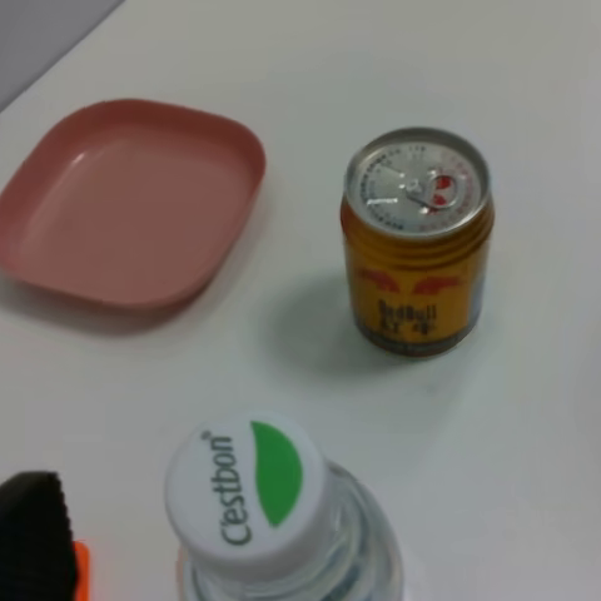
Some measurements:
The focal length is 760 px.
the Red Bull can width across = 5.5 cm
the Red Bull can range from camera = 26.9 cm
